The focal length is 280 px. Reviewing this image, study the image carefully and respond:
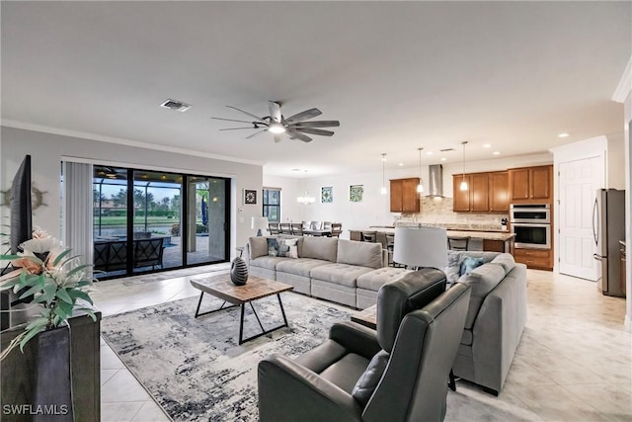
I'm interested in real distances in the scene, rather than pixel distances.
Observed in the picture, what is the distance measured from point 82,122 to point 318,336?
4.56 metres

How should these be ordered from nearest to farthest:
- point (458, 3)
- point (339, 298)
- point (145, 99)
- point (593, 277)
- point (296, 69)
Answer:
point (458, 3)
point (296, 69)
point (145, 99)
point (339, 298)
point (593, 277)

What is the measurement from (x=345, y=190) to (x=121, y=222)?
6.92 metres

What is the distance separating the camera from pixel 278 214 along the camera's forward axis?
1086cm

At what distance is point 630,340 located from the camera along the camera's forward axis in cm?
291

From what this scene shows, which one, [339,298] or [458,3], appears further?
[339,298]

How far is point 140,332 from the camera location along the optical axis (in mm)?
3072

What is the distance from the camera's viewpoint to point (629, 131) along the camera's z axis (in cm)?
302

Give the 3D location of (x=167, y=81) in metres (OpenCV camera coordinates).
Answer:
(-1.52, -1.32, 2.87)

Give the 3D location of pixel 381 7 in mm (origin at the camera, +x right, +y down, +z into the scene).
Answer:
(423, -1311, 1812)

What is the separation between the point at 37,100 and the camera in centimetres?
335

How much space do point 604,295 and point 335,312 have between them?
169 inches

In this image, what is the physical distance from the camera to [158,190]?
19.7 ft

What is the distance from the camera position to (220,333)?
3.07m

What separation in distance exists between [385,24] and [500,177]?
20.9 feet

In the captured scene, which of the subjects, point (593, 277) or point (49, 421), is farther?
point (593, 277)

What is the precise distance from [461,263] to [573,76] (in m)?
2.13

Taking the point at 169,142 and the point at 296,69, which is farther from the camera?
the point at 169,142

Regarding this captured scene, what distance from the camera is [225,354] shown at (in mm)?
2629

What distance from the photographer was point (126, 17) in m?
1.92

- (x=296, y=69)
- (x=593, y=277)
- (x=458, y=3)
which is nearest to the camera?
(x=458, y=3)

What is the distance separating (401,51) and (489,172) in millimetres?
5988

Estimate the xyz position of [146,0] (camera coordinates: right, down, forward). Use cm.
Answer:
(-106, -132, 176)
